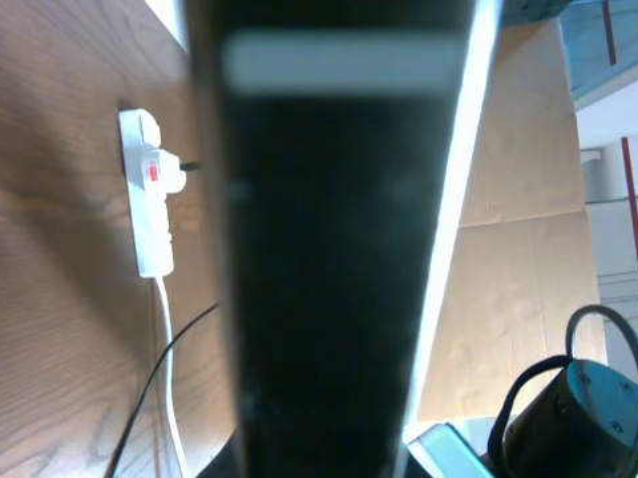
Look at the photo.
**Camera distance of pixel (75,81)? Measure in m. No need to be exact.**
Looks like 0.44 meters.

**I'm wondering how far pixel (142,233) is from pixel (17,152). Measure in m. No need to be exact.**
It's about 0.20 meters.

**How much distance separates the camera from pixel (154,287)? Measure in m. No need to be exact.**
Depth: 0.57 meters.

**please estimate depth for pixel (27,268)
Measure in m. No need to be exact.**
About 0.34 meters.

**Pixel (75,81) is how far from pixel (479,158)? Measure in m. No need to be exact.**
They're about 0.76 meters apart.

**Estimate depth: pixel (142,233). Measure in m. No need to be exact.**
About 0.53 meters.

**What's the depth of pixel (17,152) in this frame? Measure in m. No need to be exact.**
It's about 0.34 meters away.

